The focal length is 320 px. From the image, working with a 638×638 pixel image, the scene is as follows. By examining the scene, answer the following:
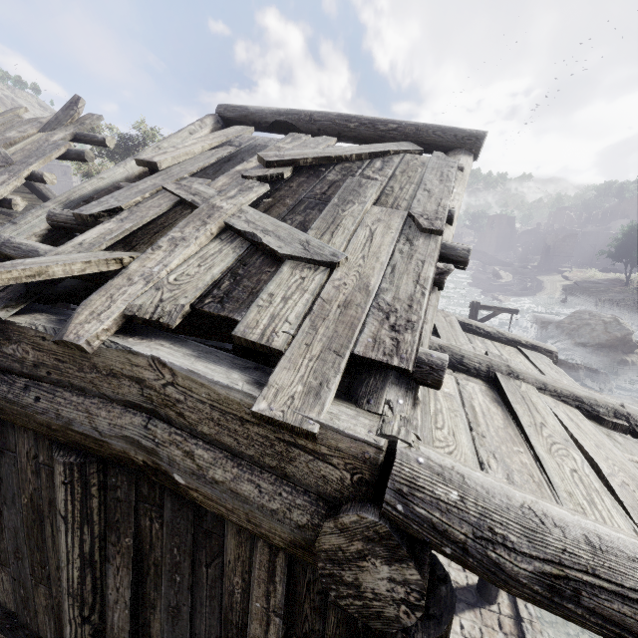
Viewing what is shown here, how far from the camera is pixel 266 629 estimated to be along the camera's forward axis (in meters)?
1.96

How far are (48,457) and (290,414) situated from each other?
213cm

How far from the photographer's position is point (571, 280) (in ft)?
157

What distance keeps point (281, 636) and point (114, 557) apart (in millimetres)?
1339

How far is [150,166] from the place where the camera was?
4.14 meters

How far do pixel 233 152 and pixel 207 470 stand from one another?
4495mm

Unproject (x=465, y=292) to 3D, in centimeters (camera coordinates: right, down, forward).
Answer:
(2059, -372, 4497)

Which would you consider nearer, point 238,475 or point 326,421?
point 326,421

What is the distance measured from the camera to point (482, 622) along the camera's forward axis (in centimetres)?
611

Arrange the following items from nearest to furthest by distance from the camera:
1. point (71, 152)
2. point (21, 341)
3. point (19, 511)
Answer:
point (21, 341)
point (19, 511)
point (71, 152)

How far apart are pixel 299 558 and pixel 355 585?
1.11 feet

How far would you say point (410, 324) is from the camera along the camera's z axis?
216 cm

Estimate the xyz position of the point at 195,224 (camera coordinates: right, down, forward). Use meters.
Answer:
(-1.15, -0.88, 2.98)

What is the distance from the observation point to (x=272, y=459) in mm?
1780

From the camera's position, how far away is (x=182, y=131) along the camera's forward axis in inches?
227

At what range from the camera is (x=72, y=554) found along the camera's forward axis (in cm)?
234

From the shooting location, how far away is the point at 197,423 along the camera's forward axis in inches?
76.2

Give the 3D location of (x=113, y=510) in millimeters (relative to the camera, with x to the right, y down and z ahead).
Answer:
(-1467, 1368, 2273)

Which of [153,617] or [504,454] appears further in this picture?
[153,617]

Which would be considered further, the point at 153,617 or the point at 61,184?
the point at 61,184

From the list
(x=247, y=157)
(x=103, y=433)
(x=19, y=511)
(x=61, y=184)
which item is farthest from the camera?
(x=61, y=184)

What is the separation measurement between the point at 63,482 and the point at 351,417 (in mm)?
2109

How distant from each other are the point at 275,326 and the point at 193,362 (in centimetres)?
56
